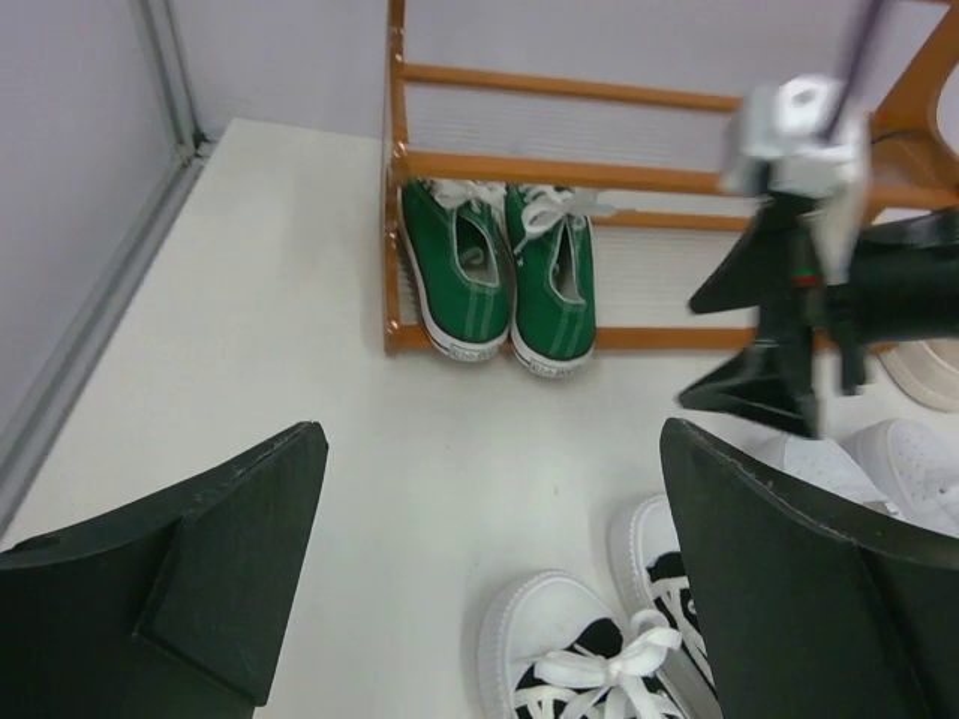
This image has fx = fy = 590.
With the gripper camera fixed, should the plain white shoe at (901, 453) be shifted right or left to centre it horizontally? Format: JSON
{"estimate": "left"}
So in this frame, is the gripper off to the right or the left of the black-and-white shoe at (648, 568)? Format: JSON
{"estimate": "left"}
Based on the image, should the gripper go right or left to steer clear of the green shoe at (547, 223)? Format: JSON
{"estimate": "left"}
